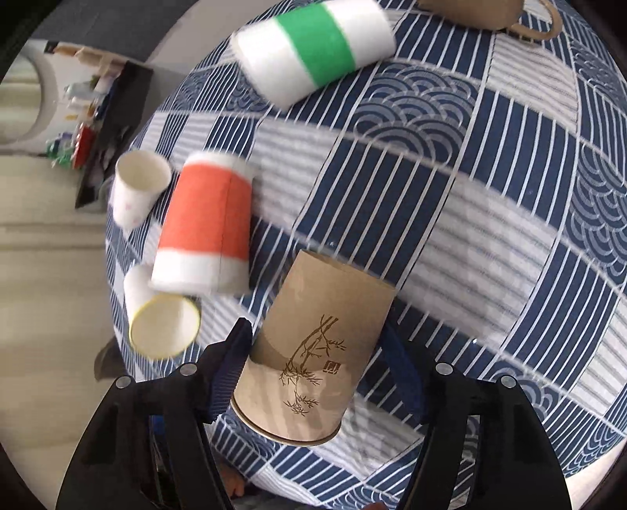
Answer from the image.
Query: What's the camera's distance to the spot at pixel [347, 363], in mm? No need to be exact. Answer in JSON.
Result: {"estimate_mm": 95}
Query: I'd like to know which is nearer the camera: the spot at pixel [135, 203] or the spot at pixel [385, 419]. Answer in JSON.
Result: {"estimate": "spot at pixel [385, 419]"}
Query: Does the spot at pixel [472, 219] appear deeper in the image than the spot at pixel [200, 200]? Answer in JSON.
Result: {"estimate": false}
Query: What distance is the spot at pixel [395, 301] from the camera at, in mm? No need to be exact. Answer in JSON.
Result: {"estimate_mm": 131}
